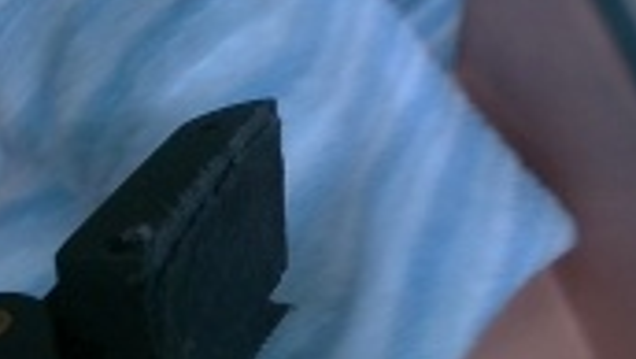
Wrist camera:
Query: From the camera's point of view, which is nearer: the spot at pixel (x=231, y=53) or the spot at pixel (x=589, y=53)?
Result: The spot at pixel (x=231, y=53)
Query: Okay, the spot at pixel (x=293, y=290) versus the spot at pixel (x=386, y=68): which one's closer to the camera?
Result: The spot at pixel (x=293, y=290)
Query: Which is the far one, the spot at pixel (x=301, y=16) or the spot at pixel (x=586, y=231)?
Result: The spot at pixel (x=586, y=231)
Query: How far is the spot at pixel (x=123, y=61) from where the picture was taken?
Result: 5.9 inches
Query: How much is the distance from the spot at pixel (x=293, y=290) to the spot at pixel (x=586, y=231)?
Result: 3.7 inches
